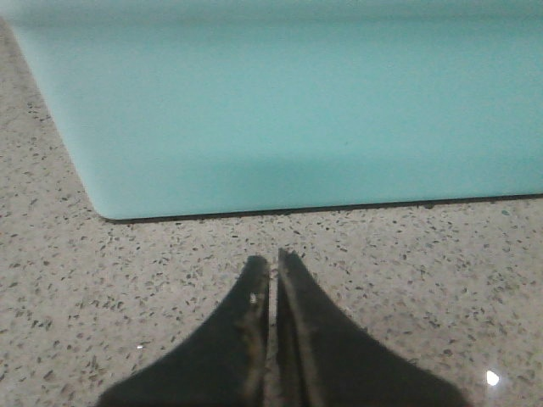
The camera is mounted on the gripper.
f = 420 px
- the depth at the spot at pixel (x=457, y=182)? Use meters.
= 0.19
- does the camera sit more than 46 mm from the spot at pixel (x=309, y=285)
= Yes.
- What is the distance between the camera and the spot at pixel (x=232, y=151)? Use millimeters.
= 162
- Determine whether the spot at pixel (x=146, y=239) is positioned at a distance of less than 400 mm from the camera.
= Yes.
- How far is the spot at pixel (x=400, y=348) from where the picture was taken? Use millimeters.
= 143
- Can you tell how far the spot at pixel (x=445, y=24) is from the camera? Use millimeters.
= 141
